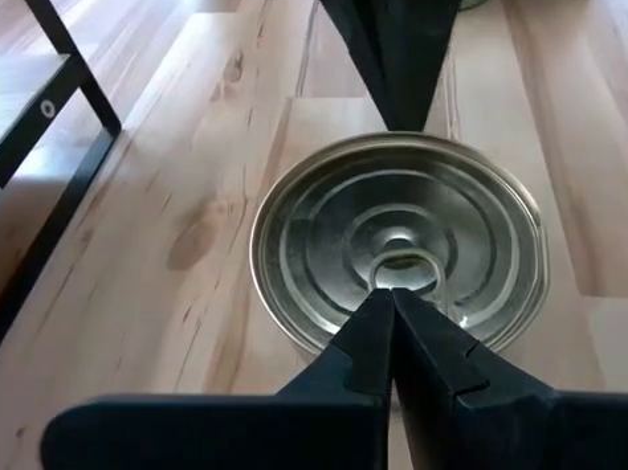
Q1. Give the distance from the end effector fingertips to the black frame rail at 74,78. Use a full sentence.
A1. Measured from the fingertips, the black frame rail at 74,78 is 7.0 in away.

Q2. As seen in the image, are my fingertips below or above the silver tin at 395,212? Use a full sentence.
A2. The fingertips appear below the silver tin at 395,212 in the image.

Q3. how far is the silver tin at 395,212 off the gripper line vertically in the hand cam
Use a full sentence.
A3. In the wrist camera image, the vertical offset of the silver tin at 395,212 from the gripper's pointing line is 0.7 in up.

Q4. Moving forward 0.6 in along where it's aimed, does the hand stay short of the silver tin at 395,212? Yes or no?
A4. Yes

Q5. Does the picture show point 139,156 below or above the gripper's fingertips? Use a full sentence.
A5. Point 139,156 appears above the gripper's fingertips in the picture.

